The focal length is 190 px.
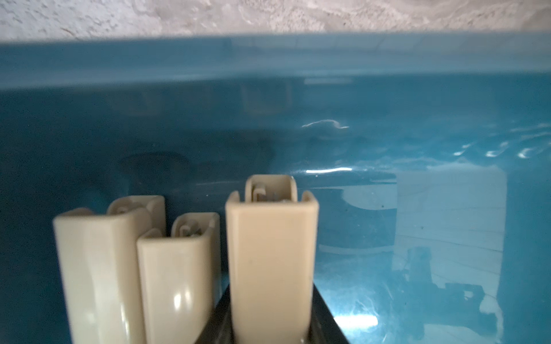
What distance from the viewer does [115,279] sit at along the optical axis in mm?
70

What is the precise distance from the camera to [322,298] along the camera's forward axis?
7.7 cm

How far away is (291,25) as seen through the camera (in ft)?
0.334

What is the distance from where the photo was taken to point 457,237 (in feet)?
0.352

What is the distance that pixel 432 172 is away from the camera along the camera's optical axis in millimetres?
103

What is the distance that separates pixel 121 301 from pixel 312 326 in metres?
0.071

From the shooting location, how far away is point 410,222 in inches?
4.20

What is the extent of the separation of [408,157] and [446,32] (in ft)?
0.221

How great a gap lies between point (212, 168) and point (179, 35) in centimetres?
6.7

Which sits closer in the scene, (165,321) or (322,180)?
(165,321)

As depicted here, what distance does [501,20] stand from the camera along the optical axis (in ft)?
0.344

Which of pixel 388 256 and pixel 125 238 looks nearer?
pixel 125 238

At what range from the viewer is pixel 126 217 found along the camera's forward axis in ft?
0.237

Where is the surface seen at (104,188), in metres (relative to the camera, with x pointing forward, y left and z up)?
(0.101, 0.087, -0.006)

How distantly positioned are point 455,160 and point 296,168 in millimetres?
84

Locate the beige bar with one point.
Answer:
[271,252]

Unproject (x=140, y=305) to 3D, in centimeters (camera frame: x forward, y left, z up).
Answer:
(7.5, 5.1, -4.7)
